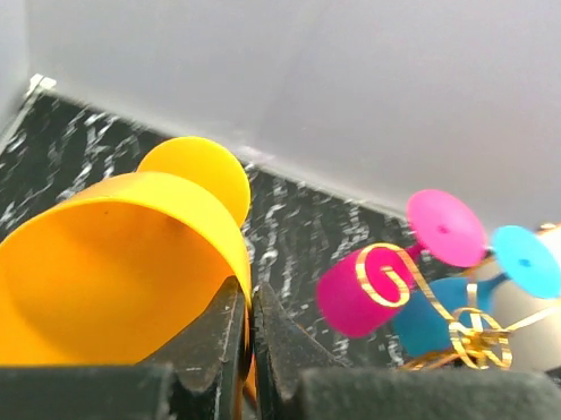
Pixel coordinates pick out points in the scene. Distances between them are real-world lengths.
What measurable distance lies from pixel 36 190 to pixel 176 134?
261mm

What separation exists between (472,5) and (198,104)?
434 mm

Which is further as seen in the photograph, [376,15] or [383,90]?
[383,90]

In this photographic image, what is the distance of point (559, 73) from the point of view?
692 mm

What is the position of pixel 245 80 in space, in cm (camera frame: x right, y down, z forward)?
(-5.8, -20.9, 72.8)

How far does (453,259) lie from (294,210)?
454 millimetres

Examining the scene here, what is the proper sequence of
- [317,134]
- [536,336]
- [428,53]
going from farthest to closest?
[317,134] > [428,53] > [536,336]

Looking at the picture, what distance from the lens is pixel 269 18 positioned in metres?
0.650

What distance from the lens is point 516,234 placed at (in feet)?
1.386

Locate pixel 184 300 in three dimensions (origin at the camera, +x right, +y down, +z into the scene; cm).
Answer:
(-3.9, 3.7, 17.6)

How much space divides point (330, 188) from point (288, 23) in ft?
1.070

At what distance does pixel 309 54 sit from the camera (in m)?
0.692

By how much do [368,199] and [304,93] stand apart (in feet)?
0.879

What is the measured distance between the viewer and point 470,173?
0.856 m

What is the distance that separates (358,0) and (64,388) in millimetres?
680

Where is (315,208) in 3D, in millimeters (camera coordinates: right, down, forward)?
(63, -1, 824)

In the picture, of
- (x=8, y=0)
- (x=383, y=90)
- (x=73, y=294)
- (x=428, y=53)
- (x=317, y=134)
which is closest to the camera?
(x=73, y=294)

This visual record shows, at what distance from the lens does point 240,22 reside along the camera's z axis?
0.655 metres

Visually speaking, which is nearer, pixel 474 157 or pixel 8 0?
pixel 8 0

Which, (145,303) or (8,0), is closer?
(145,303)

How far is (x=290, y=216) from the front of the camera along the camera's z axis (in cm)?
78.7

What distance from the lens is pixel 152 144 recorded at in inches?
29.63

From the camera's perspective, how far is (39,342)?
0.475ft
